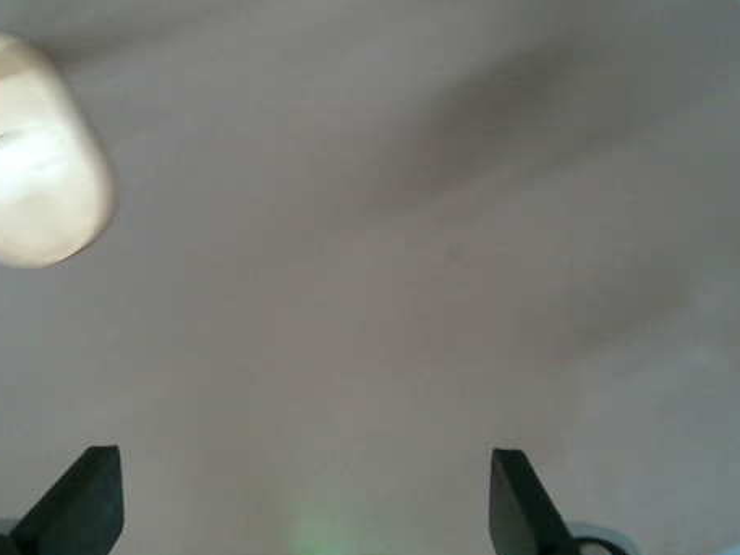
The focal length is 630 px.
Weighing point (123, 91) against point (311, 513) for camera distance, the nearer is point (123, 91).
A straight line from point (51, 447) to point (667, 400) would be 0.70 m long.
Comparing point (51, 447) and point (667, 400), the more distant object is point (667, 400).
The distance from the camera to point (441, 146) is 0.64 m.
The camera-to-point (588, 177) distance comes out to 0.67 m.
